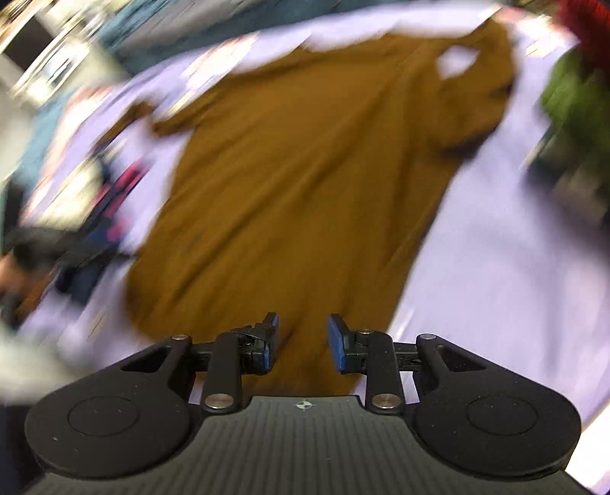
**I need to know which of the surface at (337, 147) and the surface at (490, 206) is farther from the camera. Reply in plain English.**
The surface at (337, 147) is more distant.

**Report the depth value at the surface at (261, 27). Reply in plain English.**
Somewhere near 72.6 cm.

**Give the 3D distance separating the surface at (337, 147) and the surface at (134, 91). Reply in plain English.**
approx 69.2 cm

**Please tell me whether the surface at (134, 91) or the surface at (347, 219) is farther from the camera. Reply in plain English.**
I think the surface at (134, 91).

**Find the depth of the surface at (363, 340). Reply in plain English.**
Roughly 9.6 cm.

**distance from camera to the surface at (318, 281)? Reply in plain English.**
Estimated at 25.8 cm.

